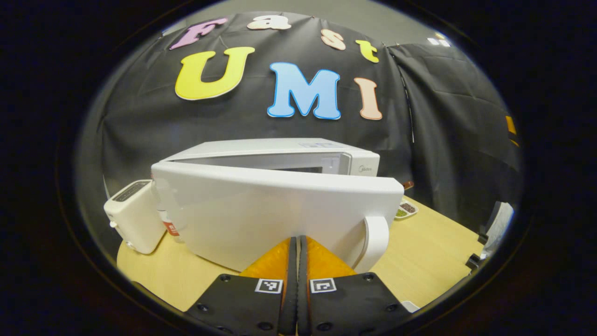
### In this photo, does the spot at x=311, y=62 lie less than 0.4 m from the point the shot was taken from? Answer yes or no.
No

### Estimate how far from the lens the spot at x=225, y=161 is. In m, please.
Somewhere near 0.207 m.

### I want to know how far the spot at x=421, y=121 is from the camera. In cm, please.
Somewhere near 75.6 cm.

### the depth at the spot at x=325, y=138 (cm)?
Approximately 68.4 cm.

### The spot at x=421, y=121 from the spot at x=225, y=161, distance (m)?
Best guess: 1.210 m.

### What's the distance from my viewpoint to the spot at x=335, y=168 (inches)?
Looks like 11.0 in.

